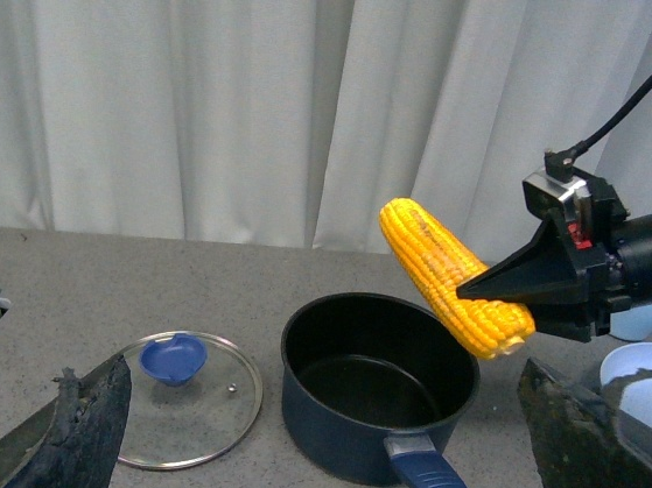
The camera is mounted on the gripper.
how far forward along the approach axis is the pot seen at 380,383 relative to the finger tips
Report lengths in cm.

About 28.6 cm.

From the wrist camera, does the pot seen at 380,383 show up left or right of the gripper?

It's right for the pot seen at 380,383.

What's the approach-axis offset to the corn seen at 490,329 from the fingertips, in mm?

About 163 mm along the axis.

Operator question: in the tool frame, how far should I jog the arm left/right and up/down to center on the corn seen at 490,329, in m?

To line the gripper up with the corn seen at 490,329 in its own frame, it should move 0.125 m to the right and 0.104 m down.

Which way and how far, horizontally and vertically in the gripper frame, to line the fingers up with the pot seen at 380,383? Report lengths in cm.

Aligning the claw with the pot seen at 380,383 in the gripper frame takes 9.6 cm to the right and 25.9 cm down.

